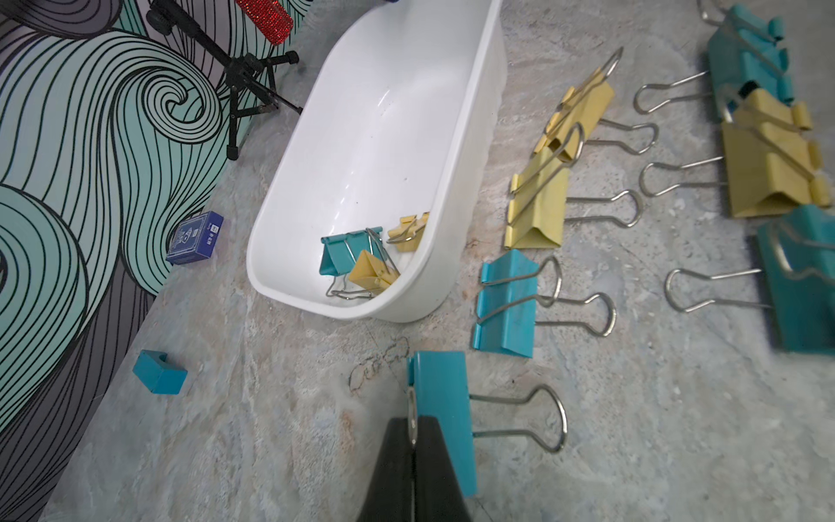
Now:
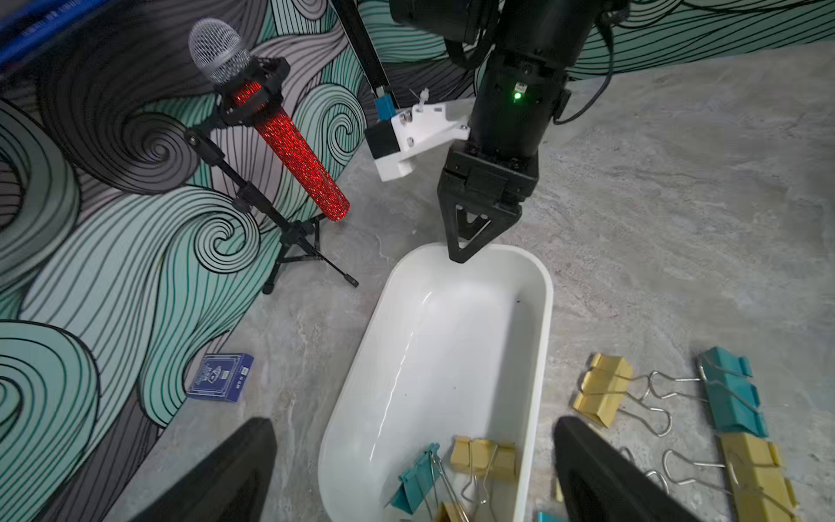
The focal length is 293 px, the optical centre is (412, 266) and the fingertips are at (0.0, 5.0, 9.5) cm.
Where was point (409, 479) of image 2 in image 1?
[334, 243]
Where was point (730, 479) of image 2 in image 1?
[726, 168]
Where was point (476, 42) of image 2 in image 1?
out of view
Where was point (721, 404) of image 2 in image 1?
[728, 58]
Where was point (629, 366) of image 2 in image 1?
[610, 91]
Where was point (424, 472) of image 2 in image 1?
[357, 241]
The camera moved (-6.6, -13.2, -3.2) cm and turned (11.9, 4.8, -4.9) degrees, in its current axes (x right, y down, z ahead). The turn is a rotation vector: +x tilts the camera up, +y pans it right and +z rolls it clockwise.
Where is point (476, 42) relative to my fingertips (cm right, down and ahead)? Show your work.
In image 1: out of view, so can't triangulate
Depth by eye ~ 20.4 cm
Right of the camera ~ 4.5 cm
Down from the camera ~ -14.6 cm
From the fingertips = (right, down, depth) - fingertips = (4.5, -14.6, 20.4) - (0.0, 5.0, 9.5) = (4.5, -19.6, 10.9) cm
Would closing now pinch that exact spot? no
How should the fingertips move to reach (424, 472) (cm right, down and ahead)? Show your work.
In image 1: (357, 241)
Lens distortion: small, but non-square pixels can throw off triangulation
Depth by eye ~ 23.4 cm
Right of the camera ~ 1.0 cm
Down from the camera ~ 15.4 cm
From the fingertips = (right, down, depth) - fingertips = (1.0, 15.4, 23.4) - (0.0, 5.0, 9.5) = (1.0, 10.4, 13.9) cm
Would closing now pinch that exact spot? no
